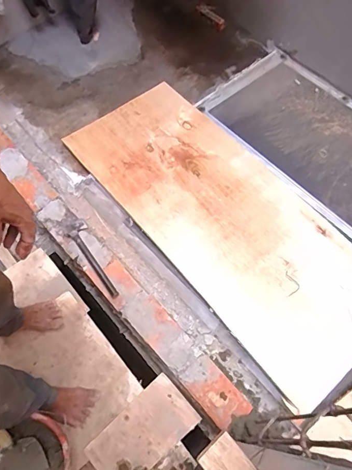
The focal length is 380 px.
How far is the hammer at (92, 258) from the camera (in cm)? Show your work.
Opposite edges: (72, 229), (118, 294)
True size across the line of sight ≈ 24.4 cm
Apparent size = √((118 - 72)² + (294 - 229)²) = 80 px
Distance = focal length × true size / apparent size = 380 × 24.4 / 80 = 115.9 cm
